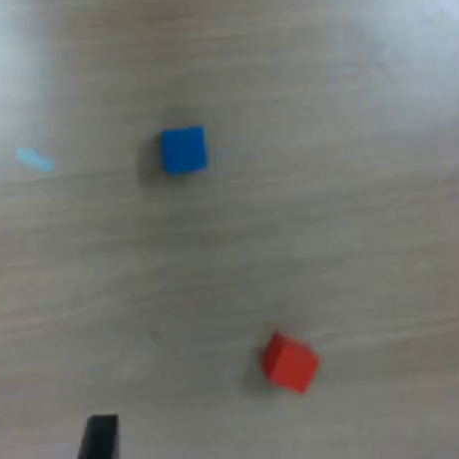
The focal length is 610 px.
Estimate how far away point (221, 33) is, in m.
0.39
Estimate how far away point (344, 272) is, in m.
0.41
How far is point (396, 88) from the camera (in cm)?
39.6
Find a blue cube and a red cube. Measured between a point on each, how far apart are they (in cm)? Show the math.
Blue cube: at (184, 149), depth ≈ 36.6 cm
Red cube: at (289, 362), depth ≈ 38.6 cm
Difference in the image plane ≈ 14.9 cm
Depth difference = 38.6 - 36.6 = 2.0 cm
Total distance = sqrt(difference in the image plane^2 + depth difference^2) = sqrt(14.9^2 + 2.0^2) = 15.0 cm
